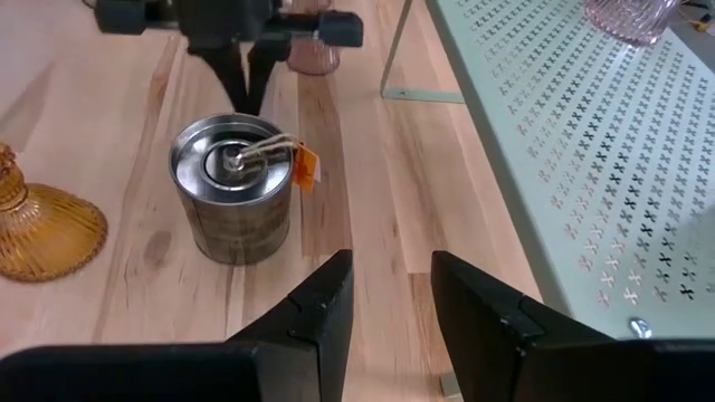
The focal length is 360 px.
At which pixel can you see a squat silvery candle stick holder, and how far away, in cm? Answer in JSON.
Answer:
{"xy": [232, 201], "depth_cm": 21.5}

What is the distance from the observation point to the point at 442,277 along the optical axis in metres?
0.093

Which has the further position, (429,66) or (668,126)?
(429,66)

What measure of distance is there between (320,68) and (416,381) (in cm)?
33.9

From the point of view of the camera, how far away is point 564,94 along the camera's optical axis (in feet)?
0.766

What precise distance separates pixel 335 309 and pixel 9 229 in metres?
0.265

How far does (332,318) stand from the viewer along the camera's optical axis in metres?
0.068

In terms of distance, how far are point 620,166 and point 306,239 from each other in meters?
0.228

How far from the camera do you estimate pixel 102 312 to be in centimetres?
24.8

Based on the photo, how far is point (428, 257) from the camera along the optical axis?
32.5cm

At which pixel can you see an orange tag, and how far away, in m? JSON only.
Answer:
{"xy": [304, 168], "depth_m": 0.271}

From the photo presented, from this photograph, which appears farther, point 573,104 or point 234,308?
point 234,308

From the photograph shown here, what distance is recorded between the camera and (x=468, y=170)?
1.292ft

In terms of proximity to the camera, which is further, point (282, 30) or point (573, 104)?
point (282, 30)

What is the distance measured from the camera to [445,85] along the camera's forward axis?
467 millimetres

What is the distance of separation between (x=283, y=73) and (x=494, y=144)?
0.298 m

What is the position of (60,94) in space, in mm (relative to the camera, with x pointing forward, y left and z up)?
(337, 286, 101)

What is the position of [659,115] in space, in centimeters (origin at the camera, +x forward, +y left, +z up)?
(24.4, -20.2, 5.8)

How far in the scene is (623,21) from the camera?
0.947 ft
